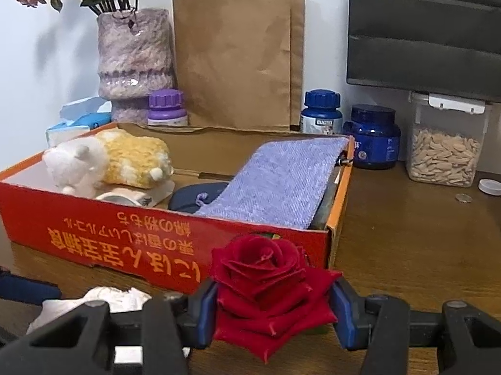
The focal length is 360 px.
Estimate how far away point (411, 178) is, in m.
0.47
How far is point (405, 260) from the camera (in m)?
0.30
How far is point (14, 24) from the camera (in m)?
0.67
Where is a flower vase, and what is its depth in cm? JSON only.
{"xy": [136, 66], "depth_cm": 50.1}
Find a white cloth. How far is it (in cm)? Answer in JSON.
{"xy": [50, 306], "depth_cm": 21.0}
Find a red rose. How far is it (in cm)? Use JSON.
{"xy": [271, 293], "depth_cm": 11.8}
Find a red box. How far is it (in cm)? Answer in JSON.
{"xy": [163, 247], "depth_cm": 23.5}
